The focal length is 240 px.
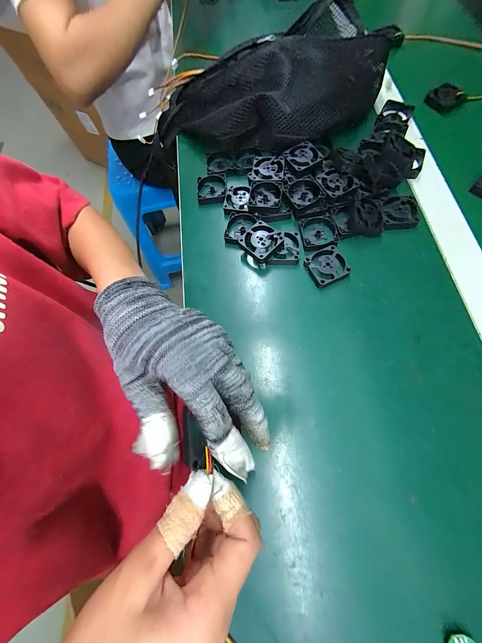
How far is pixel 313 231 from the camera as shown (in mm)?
293

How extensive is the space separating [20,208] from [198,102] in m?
0.28

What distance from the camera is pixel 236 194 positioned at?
316 millimetres

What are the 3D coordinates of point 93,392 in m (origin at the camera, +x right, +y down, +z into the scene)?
(-0.148, 0.071, 0.240)

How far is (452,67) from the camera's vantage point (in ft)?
1.32

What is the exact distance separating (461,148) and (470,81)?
16.0 centimetres

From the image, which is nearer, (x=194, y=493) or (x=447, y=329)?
(x=194, y=493)

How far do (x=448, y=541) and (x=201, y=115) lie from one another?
1.777ft

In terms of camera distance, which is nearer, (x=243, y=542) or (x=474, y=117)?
(x=243, y=542)

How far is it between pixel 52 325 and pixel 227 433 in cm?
16.5

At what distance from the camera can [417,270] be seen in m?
0.27

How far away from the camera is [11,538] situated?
0.16 metres

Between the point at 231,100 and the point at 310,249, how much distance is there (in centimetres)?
22.7

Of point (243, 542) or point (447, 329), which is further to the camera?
point (447, 329)

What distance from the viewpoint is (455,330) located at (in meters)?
0.24

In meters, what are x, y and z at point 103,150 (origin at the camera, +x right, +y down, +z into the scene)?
(-0.718, -0.890, 1.248)

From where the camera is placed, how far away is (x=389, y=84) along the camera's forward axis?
1.188 ft

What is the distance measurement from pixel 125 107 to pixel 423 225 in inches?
24.93

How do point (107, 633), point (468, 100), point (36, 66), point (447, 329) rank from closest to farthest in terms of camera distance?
point (107, 633)
point (447, 329)
point (468, 100)
point (36, 66)

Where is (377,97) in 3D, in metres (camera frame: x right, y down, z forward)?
(0.195, -0.321, 0.343)

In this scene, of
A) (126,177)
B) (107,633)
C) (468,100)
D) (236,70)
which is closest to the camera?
(107,633)

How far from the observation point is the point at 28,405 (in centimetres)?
18.4

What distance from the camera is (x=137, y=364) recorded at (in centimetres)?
15.2
